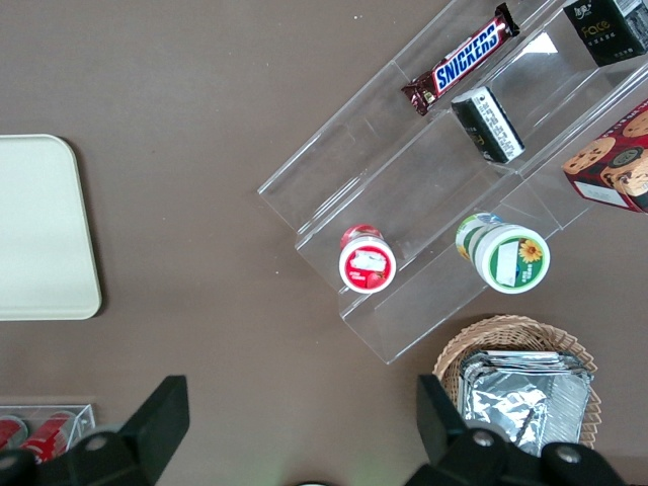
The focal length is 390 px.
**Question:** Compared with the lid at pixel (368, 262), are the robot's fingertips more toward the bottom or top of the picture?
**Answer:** bottom

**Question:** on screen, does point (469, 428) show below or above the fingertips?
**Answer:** below

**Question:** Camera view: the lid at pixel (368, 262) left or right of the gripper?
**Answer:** right

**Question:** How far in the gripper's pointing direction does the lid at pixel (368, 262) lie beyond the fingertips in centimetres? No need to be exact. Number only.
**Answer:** 22

